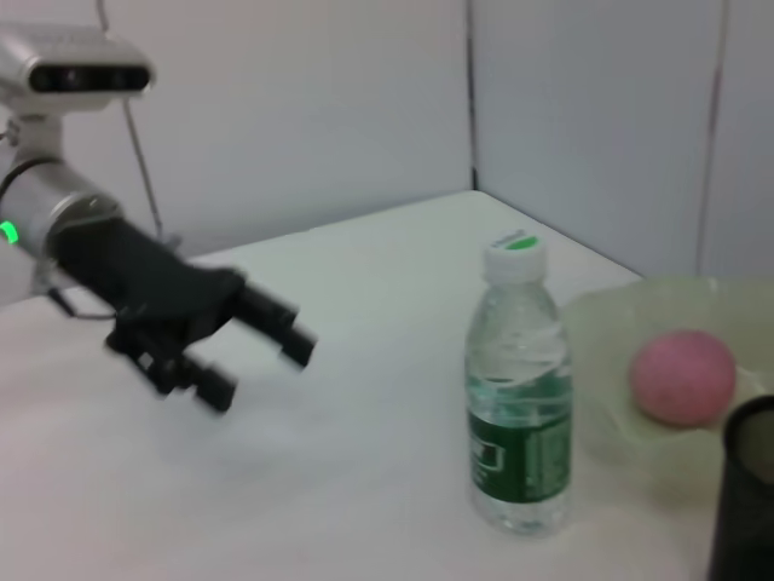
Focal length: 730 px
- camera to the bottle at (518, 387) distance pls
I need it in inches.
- Roughly 15.1 in from the viewpoint.
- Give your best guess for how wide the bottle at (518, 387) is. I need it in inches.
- Probably around 2.2 in.
